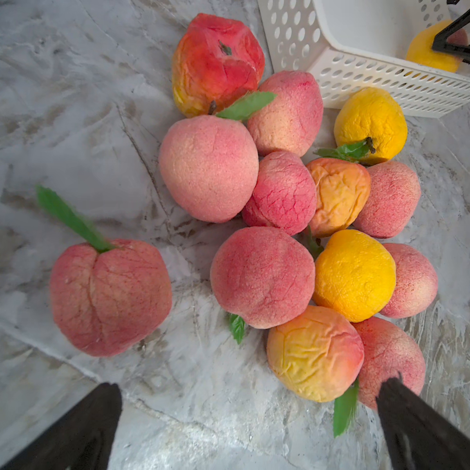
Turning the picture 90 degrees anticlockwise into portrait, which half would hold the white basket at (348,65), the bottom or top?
top

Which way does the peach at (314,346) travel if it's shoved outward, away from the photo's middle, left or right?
right

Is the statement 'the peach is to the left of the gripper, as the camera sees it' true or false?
false

